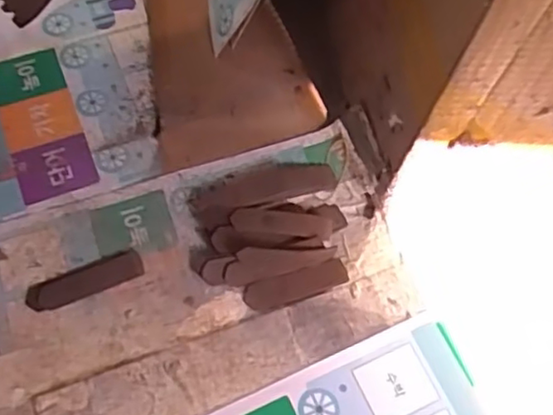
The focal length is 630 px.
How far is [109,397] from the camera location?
613mm

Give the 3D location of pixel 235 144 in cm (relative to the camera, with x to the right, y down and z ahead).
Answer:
(-4.9, -7.5, 74.3)

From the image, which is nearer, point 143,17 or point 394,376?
point 394,376

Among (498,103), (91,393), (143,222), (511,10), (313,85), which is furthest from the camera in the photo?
(313,85)

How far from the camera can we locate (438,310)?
659 mm

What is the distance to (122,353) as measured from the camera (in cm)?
63.3

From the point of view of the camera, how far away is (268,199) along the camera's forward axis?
0.707 m

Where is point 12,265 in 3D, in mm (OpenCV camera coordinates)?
(-279, 60, 666)

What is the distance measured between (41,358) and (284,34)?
49.6 cm

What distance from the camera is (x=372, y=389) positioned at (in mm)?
628

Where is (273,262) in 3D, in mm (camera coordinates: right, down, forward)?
(-4, 57, 670)

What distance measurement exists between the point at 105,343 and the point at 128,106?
294 mm

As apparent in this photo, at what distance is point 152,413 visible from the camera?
613 mm

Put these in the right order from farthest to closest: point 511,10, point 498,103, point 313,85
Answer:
point 313,85, point 498,103, point 511,10

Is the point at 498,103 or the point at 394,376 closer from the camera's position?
the point at 498,103

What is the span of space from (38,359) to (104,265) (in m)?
0.112

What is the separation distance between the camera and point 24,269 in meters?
0.666

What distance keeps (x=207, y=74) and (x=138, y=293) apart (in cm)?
29.2

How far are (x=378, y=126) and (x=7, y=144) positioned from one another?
428 mm

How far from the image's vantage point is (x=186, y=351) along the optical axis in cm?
63.5

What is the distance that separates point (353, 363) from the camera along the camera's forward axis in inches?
25.15

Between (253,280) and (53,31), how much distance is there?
434 millimetres

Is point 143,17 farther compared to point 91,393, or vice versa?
point 143,17
